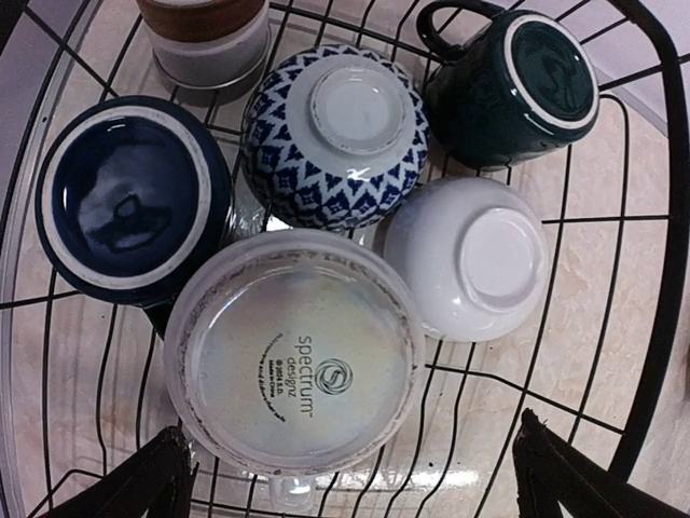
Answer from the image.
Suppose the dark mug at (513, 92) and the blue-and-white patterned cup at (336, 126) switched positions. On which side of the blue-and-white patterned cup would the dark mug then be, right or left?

left

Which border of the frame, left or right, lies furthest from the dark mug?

left

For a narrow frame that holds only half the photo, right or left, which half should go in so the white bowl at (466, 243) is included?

right

